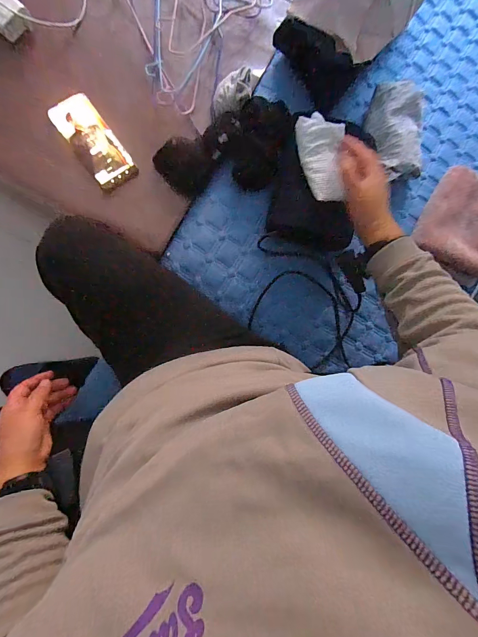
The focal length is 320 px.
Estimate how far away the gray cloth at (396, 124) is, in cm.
61.2
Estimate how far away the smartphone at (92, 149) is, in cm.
54.9
